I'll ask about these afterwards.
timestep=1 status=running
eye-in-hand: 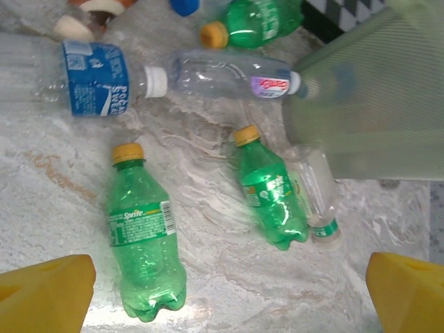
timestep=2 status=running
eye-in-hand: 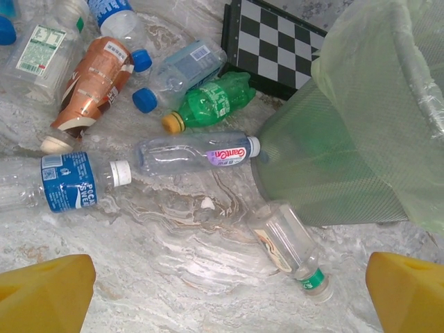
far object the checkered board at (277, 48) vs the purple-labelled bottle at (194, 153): checkered board
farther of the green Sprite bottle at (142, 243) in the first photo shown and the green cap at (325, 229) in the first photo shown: green cap
